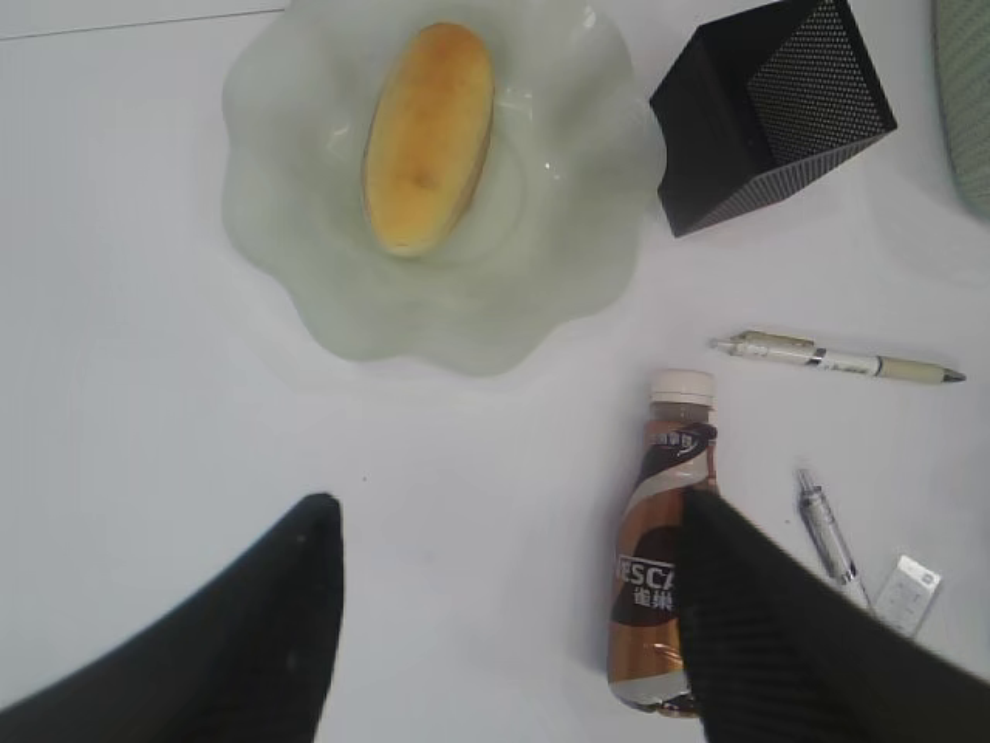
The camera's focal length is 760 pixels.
Q: If I push the white cap @ (675, 386) from its left side, will it move toward the centre or away from the centre of the photo?
A: away from the centre
Q: The white cap @ (675, 386) would fall on which page of a book spread, left or right, if the image is printed mirrored?
A: left
